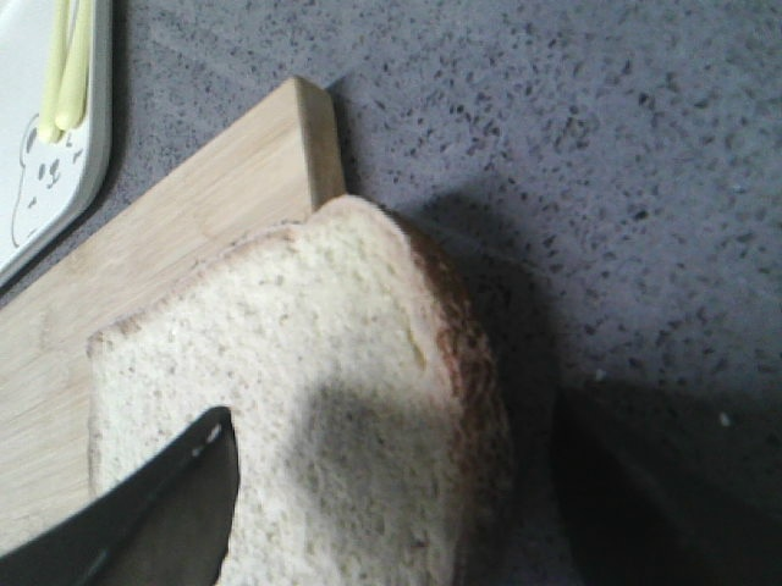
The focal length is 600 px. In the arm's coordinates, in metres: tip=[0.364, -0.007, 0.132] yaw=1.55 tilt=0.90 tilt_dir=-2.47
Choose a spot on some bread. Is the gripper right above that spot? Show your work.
Bread: at (337, 338)
Going straight down, the gripper lands at: (403, 443)
Error right in the image ~ -0.016 m
Error up in the image ~ 0.023 m
Image right, in the arm's axes = (cos(yaw), sin(yaw)) = (cos(1.55), sin(1.55)) = (0.021, 1.000)
Image up, in the arm's axes = (-sin(yaw), cos(yaw)) = (-1.000, 0.021)
Move = error right * image right + error up * image up = -0.016 * (0.021, 1.000) + 0.023 * (-1.000, 0.021) = (-0.023, -0.016) m
Goal = tip + move = (0.364, -0.007) + (-0.023, -0.016) = (0.341, -0.023) m
Distance to move = sqrt((-0.023)**2 + (-0.016)**2) = 0.028 m
Lined up (within 0.02 m)? 0.028 >= 0.02, so no
